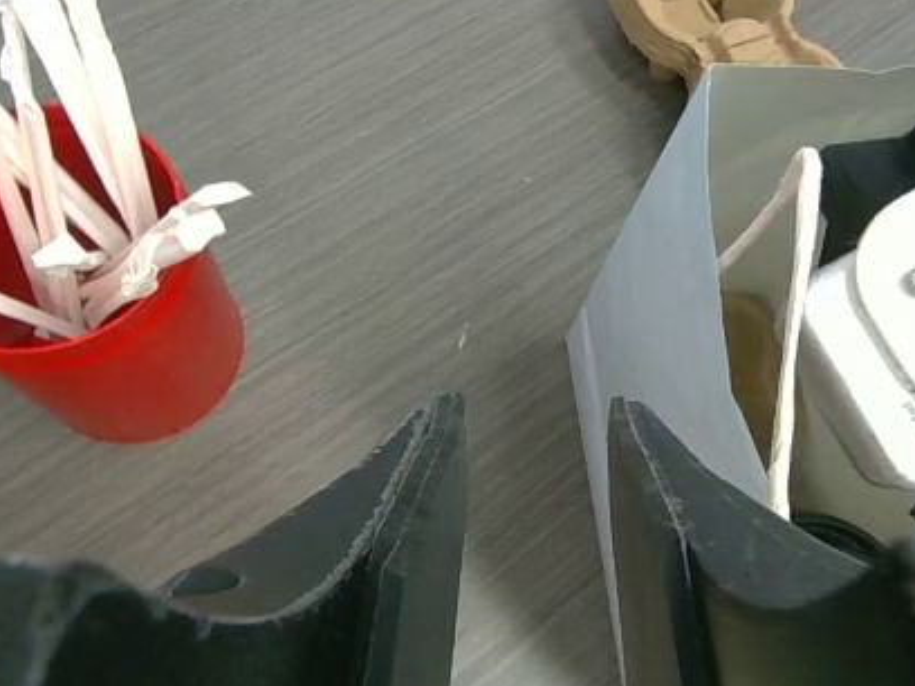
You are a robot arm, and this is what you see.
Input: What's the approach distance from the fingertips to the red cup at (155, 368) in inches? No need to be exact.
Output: 5
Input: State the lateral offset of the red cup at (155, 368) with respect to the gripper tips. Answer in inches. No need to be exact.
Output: 6 left
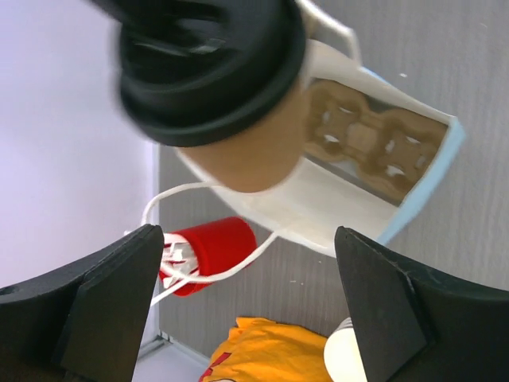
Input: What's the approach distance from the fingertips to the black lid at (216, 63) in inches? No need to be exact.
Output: 1
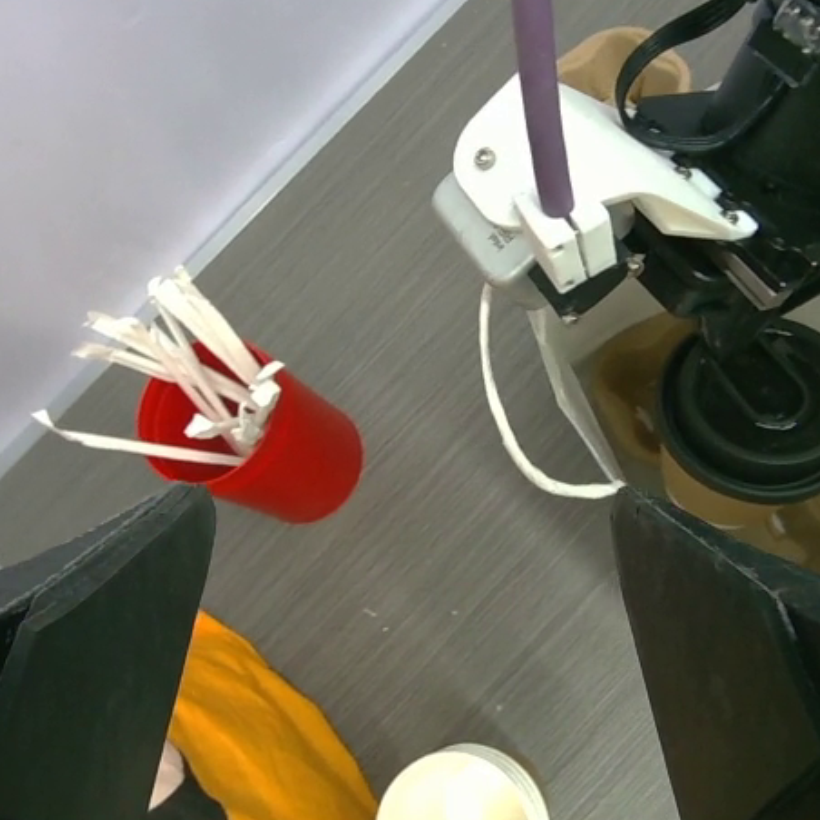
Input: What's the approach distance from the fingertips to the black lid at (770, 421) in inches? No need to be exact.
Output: 4
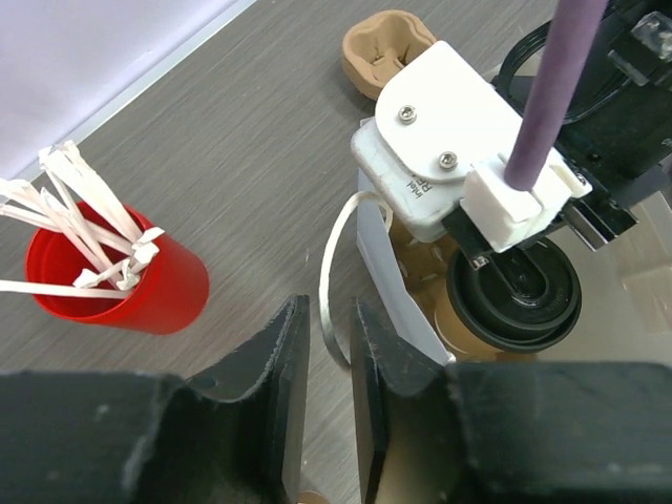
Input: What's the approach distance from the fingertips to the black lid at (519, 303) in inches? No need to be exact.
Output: 2
